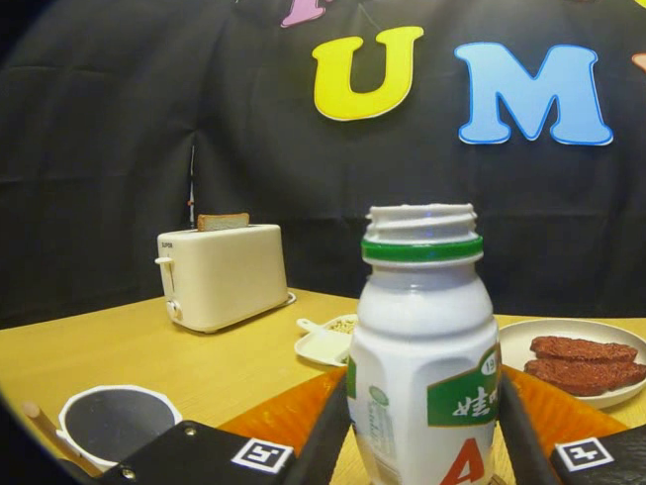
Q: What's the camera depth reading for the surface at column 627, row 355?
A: 185 millimetres
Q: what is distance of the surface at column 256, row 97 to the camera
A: 1042 millimetres
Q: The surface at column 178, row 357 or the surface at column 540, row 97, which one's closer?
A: the surface at column 178, row 357
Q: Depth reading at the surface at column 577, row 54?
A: 455 millimetres
